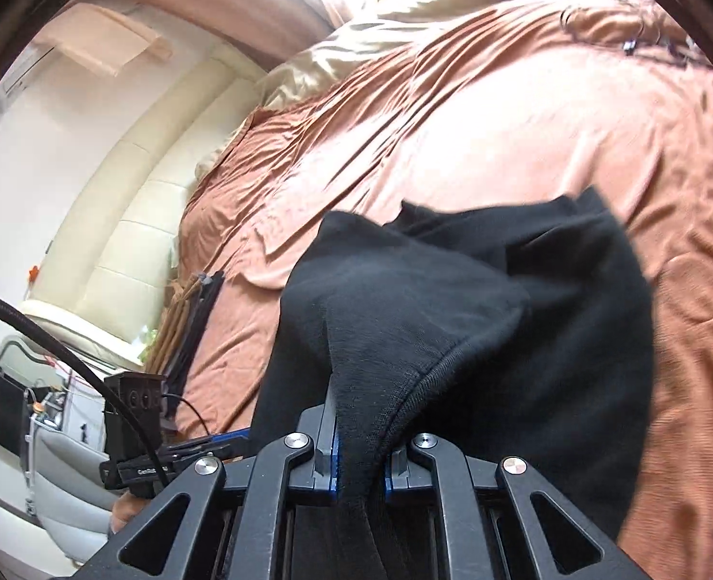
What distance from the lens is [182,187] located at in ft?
3.580

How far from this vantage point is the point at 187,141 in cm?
114.6

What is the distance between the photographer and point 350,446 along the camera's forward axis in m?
0.083

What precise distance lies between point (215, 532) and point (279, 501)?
0.066ft

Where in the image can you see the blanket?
(507, 128)

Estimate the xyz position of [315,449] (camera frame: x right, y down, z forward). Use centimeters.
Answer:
(-1.2, 4.7, 8.1)

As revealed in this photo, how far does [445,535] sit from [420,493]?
0.89 inches

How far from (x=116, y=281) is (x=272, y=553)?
116.1 centimetres

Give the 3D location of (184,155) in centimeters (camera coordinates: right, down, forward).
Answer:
(-78.4, -62.4, 112.5)

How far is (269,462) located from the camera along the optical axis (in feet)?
0.229

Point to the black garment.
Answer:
[507,346]

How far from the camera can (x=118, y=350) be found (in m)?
0.760

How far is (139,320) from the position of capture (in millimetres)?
833

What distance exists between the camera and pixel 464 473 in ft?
0.212

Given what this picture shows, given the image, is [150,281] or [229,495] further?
[150,281]

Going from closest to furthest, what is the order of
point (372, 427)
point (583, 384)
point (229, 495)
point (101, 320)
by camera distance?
point (229, 495)
point (372, 427)
point (583, 384)
point (101, 320)

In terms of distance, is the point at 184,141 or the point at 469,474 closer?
the point at 469,474

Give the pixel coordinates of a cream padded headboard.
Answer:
(138,215)

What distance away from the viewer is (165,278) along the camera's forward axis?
93.3 cm

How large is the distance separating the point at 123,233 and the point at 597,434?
4.294 ft
